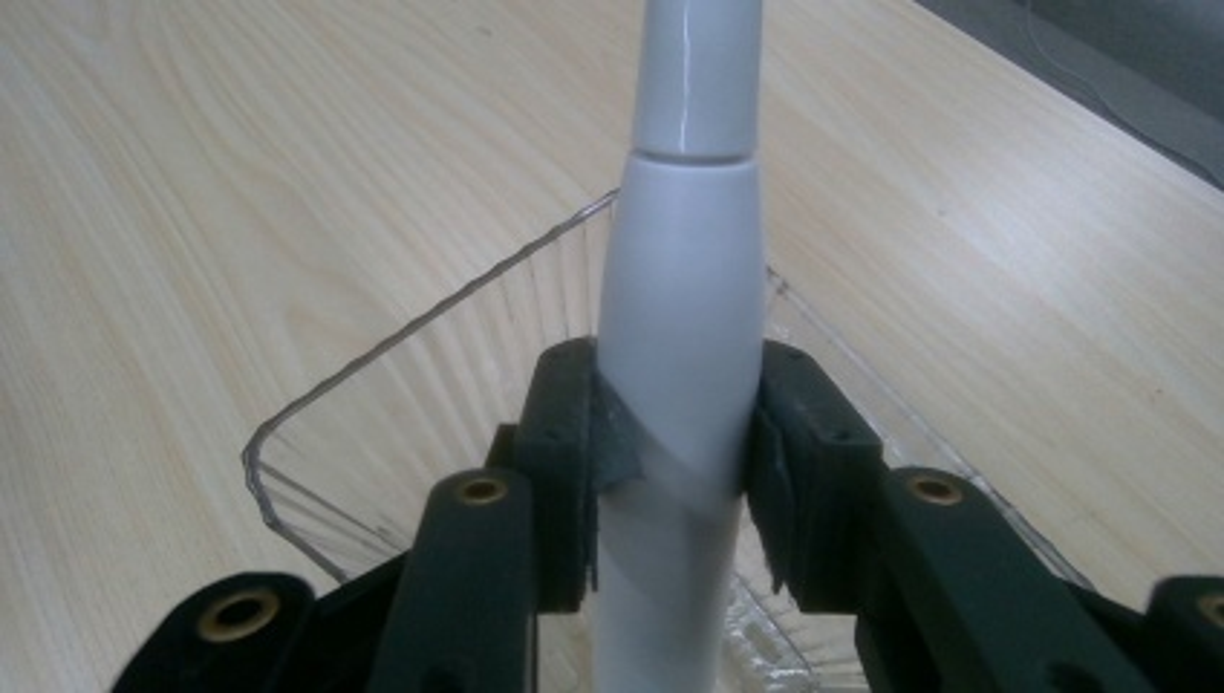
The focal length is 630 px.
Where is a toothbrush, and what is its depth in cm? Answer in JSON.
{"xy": [682, 310], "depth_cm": 8.4}
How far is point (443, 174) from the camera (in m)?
0.272
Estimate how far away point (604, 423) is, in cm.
9.2
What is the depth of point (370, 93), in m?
0.294
